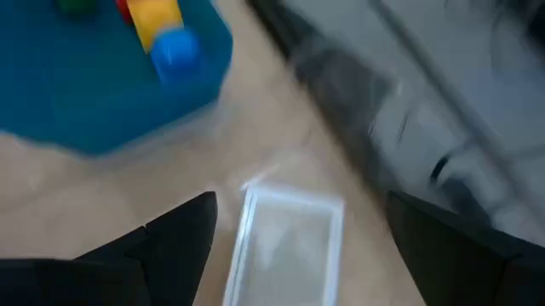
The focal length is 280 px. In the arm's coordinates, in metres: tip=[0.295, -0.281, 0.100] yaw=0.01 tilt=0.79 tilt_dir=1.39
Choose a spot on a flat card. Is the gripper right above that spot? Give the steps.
Flat card: at (285, 246)
Spot straight below the gripper: (268, 229)
Offset right in the picture ~ 0.011 m
Offset up in the picture ~ -0.011 m
Picture right, in the arm's axes = (cos(yaw), sin(yaw)) = (cos(0.01), sin(0.01)) = (1.000, 0.010)
Picture up, in the arm's axes = (-sin(yaw), cos(yaw)) = (-0.010, 1.000)
Move = offset right * picture right + offset up * picture up = 0.011 * (1.000, 0.010) + (-0.011) * (-0.010, 1.000) = (0.011, -0.011) m
Target = tip + move = (0.295, -0.281) + (0.011, -0.011) = (0.306, -0.292) m
Length of the move = sqrt(0.011**2 + (-0.011)**2) = 0.016 m
Lined up (within 0.02 m)? 0.016 < 0.02, so yes
